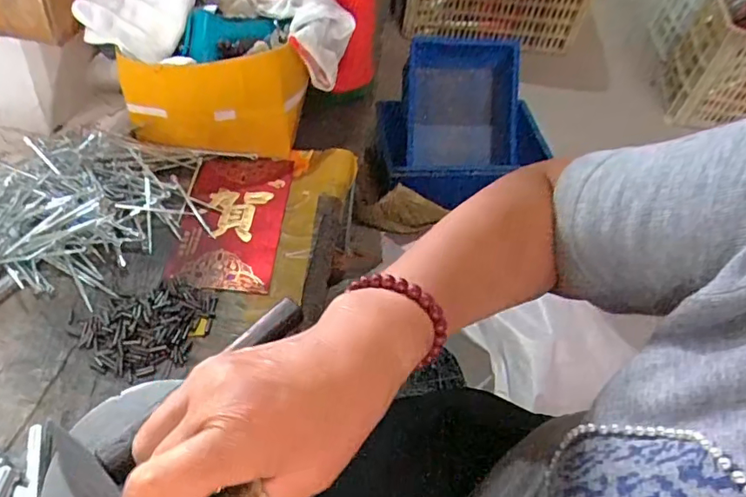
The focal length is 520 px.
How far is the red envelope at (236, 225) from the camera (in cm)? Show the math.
Endpoints: (242, 158), (214, 290)
Actual span ~ 11.8 cm
Span in pixels = sqrt((242 - 214)**2 + (290 - 158)**2) = 135 px
Depth = focal length * actual span / span in pixels = 520 * 11.8 / 135 = 45.5 cm
